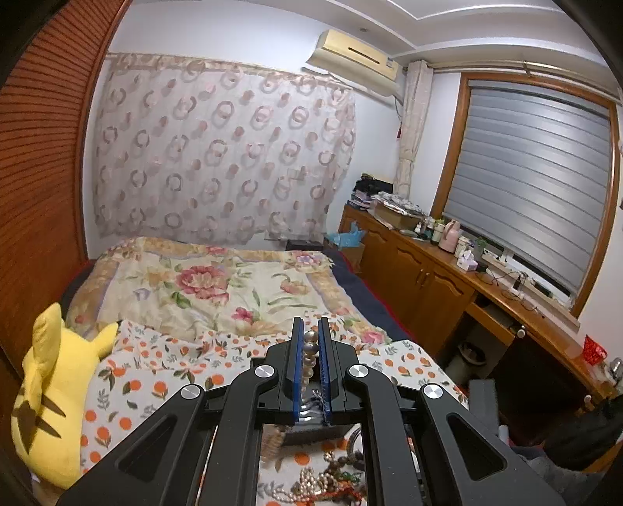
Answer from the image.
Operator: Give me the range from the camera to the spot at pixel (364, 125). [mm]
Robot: About 2019 millimetres
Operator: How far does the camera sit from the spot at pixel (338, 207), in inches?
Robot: About 92.4 inches
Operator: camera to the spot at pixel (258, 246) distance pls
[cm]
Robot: About 221.5 centimetres
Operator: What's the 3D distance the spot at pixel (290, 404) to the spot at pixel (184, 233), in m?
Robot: About 2.108 metres
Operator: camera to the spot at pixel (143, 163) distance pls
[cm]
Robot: About 142.4 centimetres
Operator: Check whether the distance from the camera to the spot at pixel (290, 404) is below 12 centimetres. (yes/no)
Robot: Yes
